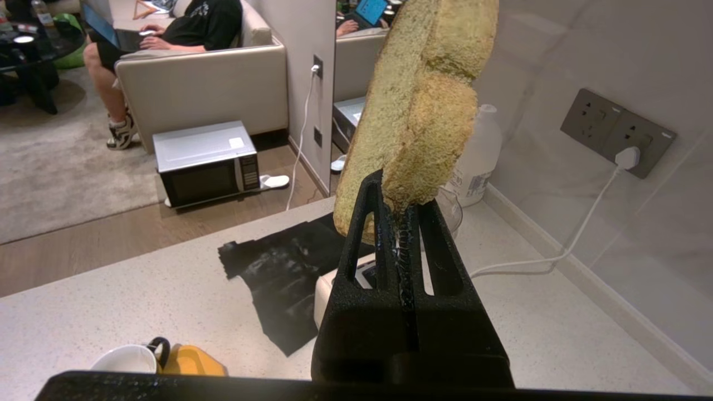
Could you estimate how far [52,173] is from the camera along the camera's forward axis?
1918mm

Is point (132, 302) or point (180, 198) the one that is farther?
point (180, 198)

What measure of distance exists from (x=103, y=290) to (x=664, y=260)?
99.3 centimetres

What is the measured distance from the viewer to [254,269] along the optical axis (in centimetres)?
71.1

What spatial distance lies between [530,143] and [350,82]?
1.64 meters

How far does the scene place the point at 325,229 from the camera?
2.632ft

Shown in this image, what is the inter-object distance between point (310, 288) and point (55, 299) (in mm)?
449

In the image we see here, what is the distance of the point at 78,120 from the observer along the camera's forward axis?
89.25 inches

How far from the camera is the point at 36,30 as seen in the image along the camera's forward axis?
219.6 cm

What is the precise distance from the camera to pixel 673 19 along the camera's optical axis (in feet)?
1.69

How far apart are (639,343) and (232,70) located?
1907 millimetres

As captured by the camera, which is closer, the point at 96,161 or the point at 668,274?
the point at 668,274

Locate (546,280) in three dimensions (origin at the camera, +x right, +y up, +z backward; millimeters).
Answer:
(405, -170, -757)

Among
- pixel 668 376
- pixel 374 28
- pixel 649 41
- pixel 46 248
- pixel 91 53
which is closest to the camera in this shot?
pixel 649 41

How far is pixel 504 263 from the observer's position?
777 mm

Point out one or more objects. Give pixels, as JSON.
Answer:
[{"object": "bread", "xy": [414, 111]}, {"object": "toaster", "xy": [357, 278]}]

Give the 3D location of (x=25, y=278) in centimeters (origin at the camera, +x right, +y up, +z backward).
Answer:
(-138.3, -32.5, -149.0)

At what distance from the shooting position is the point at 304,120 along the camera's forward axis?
1.97m
